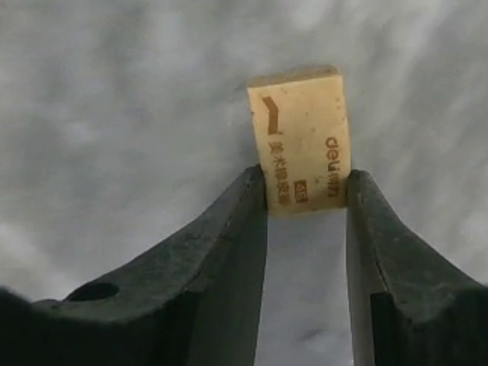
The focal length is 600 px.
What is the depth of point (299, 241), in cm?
16.2
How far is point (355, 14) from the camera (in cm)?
14.6
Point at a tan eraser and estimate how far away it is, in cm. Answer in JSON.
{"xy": [301, 123], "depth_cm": 13.7}
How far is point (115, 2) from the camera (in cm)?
14.2
